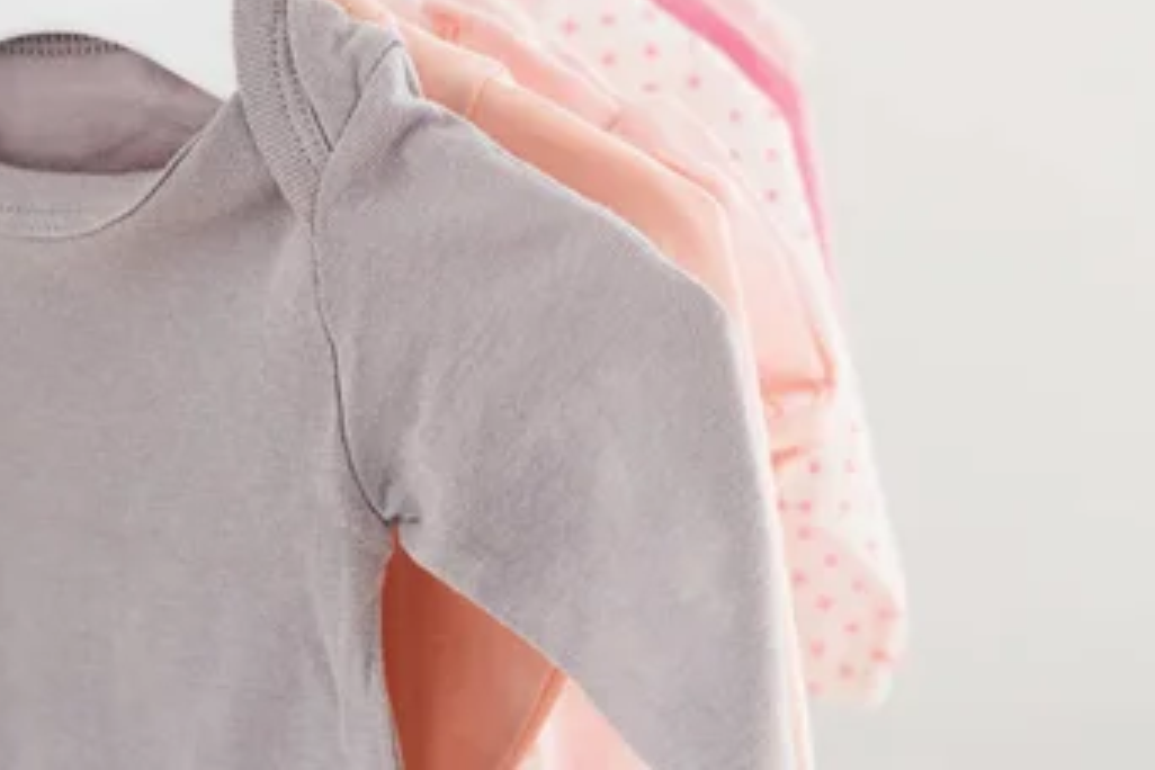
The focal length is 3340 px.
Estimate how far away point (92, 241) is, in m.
0.80
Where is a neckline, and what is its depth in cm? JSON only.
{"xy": [18, 184], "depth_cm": 81.4}
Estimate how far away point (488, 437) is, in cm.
74.3
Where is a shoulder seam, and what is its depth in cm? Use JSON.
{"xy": [322, 295], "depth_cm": 76.6}
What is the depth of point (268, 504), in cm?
79.2
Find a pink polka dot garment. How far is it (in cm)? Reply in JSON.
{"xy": [768, 167], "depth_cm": 96.3}
